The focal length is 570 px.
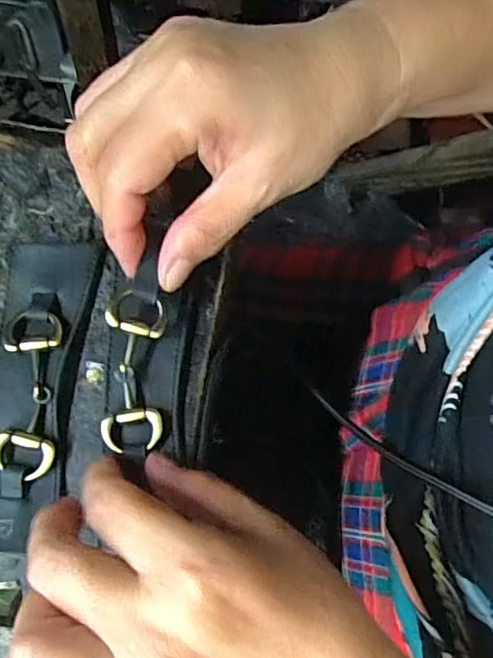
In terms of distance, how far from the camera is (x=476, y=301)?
0.31 m

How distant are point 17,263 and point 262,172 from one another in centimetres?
11.8

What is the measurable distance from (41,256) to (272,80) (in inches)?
4.89

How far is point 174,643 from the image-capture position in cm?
16.2

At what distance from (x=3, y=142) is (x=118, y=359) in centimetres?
12.2

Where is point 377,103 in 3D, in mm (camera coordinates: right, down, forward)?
(50, -84, 235)

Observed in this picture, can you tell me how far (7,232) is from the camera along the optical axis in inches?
10.64

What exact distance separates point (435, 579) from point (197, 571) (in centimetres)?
14.8

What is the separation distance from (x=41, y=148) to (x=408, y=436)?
0.23 m

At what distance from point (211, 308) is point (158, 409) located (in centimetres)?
5.2

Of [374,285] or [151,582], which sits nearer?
[151,582]

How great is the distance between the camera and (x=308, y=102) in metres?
0.22

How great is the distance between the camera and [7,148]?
0.934ft

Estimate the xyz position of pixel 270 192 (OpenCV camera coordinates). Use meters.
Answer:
(0.009, -0.050, 0.229)

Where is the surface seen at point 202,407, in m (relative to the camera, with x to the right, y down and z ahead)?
(-0.020, 0.036, 0.248)

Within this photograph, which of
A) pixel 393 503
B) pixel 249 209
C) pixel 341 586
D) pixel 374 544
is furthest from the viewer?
pixel 374 544

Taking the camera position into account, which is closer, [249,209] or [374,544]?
[249,209]

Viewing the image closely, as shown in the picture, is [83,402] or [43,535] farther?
[83,402]

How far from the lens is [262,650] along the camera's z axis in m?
0.17

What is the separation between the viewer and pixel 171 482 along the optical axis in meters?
0.21

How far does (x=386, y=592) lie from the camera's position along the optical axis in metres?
0.31

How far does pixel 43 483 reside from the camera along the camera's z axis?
0.23 m

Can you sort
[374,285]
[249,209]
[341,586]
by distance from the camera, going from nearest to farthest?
[341,586], [249,209], [374,285]
